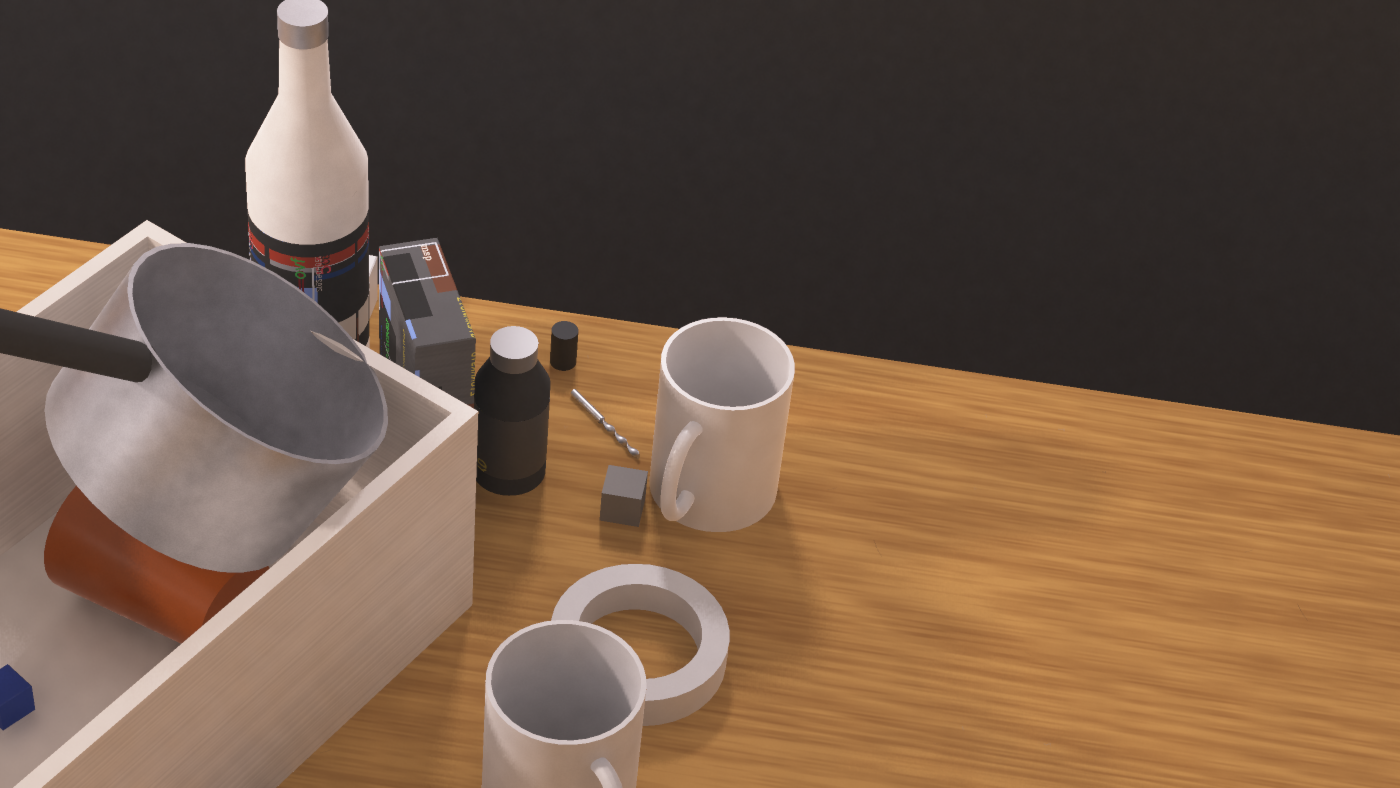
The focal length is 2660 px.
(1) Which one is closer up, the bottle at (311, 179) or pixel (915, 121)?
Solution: bottle at (311, 179)
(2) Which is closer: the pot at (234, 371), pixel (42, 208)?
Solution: pot at (234, 371)
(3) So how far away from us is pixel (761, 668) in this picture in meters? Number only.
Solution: 1.64
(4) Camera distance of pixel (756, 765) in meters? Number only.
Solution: 1.58
